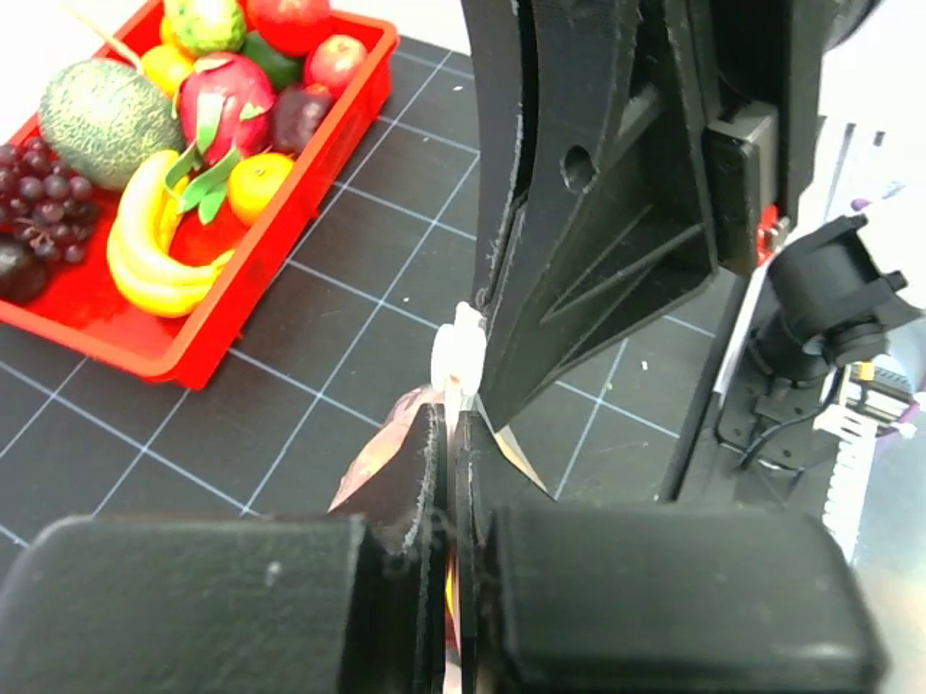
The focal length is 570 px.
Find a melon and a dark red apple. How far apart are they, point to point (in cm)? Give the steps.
Melon: at (107, 119), depth ≈ 50.1 cm
Dark red apple: at (294, 28), depth ≈ 56.1 cm
Offset in the image plane ≈ 18.8 cm
Depth offset = 56.1 − 50.1 = 6.0 cm
Straight-line distance = √(offset in the image plane² + depth offset²) = √(18.8² + 6.0²) = 19.7 cm
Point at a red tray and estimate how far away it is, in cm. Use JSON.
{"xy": [81, 314], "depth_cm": 52.9}
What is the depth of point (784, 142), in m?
0.12
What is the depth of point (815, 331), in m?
0.37
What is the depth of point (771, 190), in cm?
13.4
